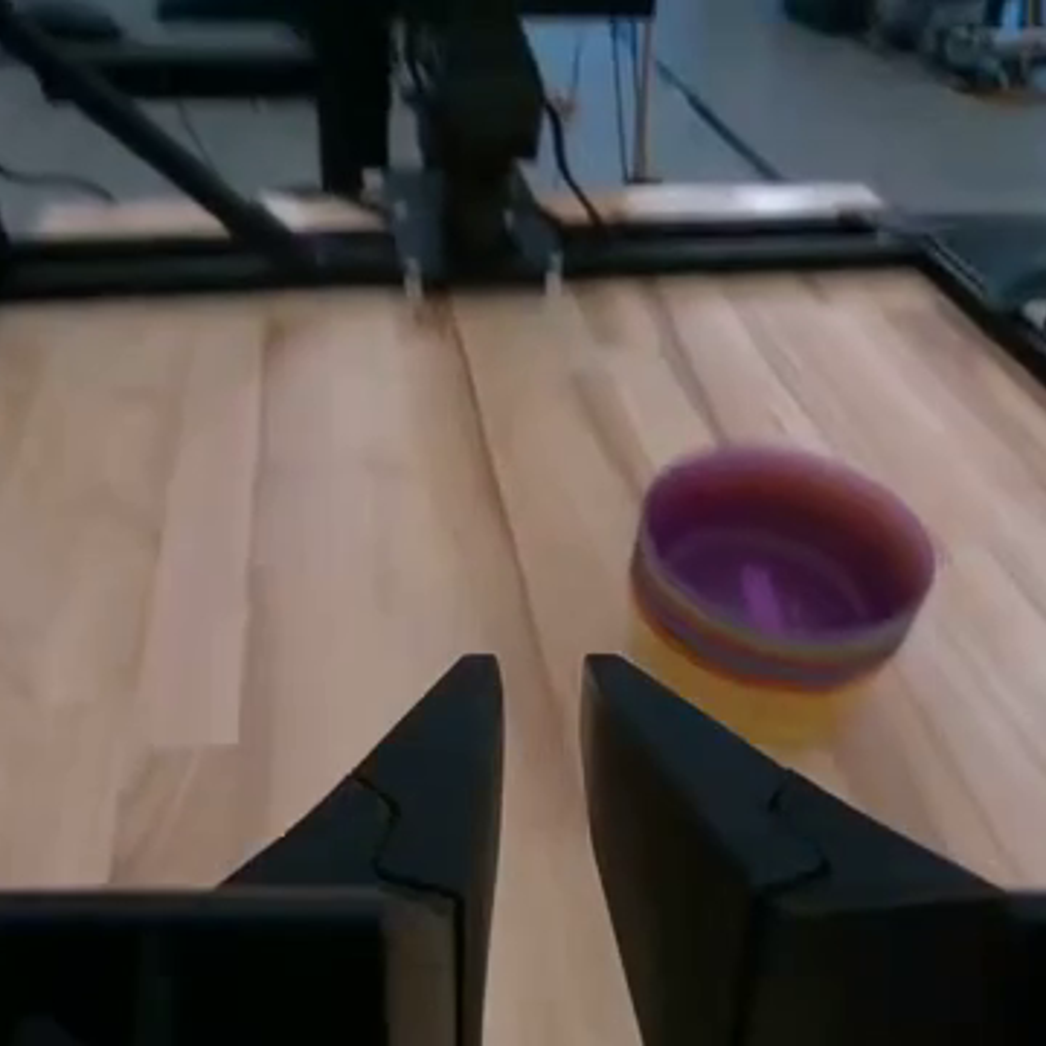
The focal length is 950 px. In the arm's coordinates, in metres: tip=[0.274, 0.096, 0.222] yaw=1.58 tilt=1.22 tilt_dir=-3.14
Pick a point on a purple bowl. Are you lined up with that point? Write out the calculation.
Purple bowl: at (783, 556)
Spot straight below the gripper: below the picture
Error right in the picture ≈ 0.143 m
Error up in the picture ≈ 0.259 m
Picture right, in the arm's axes = (cos(yaw), sin(yaw)) = (cos(1.58), sin(1.58)) = (-0.009, 1.000)
Picture up, in the arm's axes = (-sin(yaw), cos(yaw)) = (-1.000, -0.009)
Move = error right * picture right + error up * picture up = 0.143 * (-0.009, 1.000) + 0.259 * (-1.000, -0.009) = (-0.260, 0.141) m
Goal = tip + move = (0.274, 0.096) + (-0.260, 0.141) = (0.014, 0.237) m
Length of the move = sqrt((-0.260)^2 + 0.141^2) = 0.296 m
Lined up (within 0.02 m)? 0.296 >= 0.02, so no
